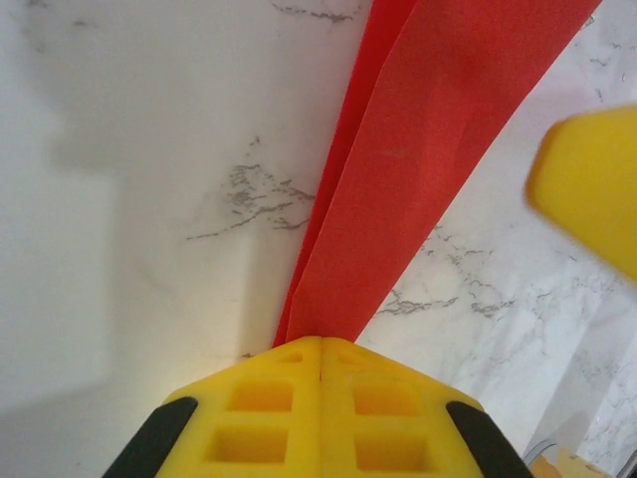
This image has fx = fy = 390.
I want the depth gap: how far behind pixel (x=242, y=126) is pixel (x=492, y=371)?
79 mm.
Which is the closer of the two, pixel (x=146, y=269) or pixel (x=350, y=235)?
Pixel (x=146, y=269).
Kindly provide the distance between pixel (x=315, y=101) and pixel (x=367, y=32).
20 mm.
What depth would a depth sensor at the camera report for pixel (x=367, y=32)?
83 mm.
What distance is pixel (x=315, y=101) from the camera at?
81 mm.
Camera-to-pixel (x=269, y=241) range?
81 mm.
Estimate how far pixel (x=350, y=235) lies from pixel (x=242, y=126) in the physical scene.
34 mm.
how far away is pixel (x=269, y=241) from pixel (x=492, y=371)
118 mm.
